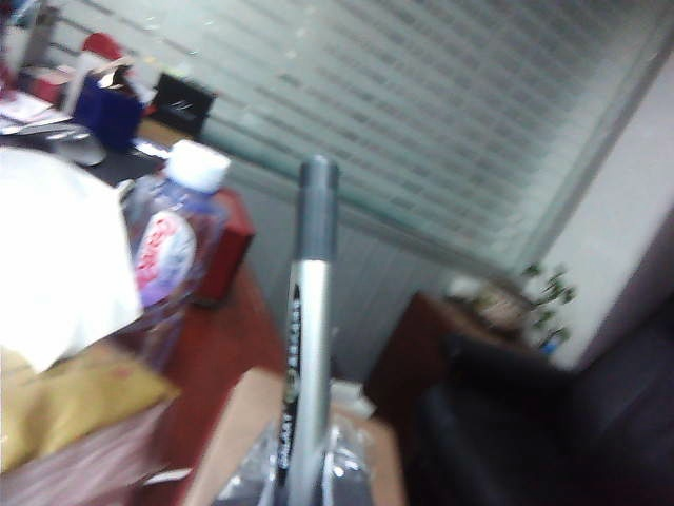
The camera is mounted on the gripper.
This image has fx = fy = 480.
(1) Which lies at a shorter distance from the camera: pixel 283,480 or pixel 448,160?
Solution: pixel 283,480
(2) Give the pixel coordinates of a silver pen. (Use 'skip' if it's out of view.)
Solution: 306,337
(3) What's the depth of pixel 588,441 in this frame? A rough figure will do.
Solution: 4 feet
